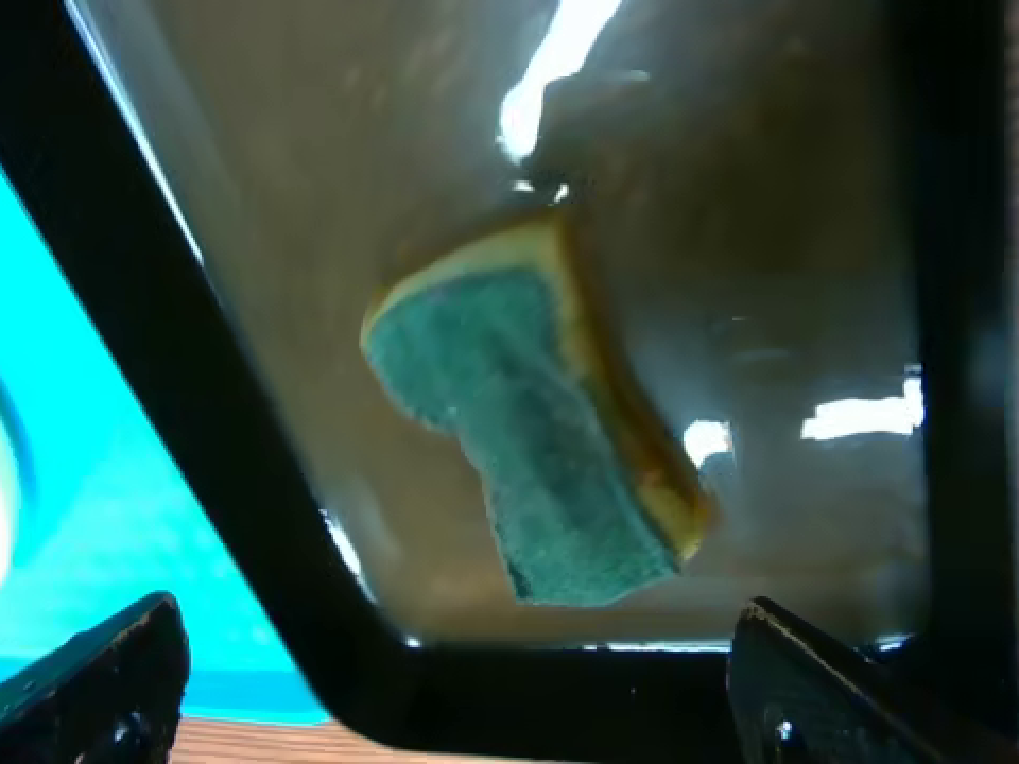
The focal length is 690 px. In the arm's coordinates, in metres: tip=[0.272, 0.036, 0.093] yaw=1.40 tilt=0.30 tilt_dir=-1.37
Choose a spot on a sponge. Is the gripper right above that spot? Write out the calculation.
Sponge: at (487, 349)
Spot straight below the gripper: (560, 339)
Error right in the picture ~ -0.018 m
Error up in the picture ~ -0.004 m
Picture right, in the arm's axes = (cos(yaw), sin(yaw)) = (cos(1.40), sin(1.40)) = (0.170, 0.985)
Picture up, in the arm's axes = (-sin(yaw), cos(yaw)) = (-0.985, 0.170)
Move = error right * picture right + error up * picture up = -0.018 * (0.170, 0.985) + (-0.004) * (-0.985, 0.170) = (0.001, -0.018) m
Target = tip + move = (0.272, 0.036) + (0.001, -0.018) = (0.273, 0.018) m
Distance to move = sqrt(0.001**2 + (-0.018)**2) = 0.018 m
Lined up (within 0.02 m)? 0.018 < 0.02, so yes
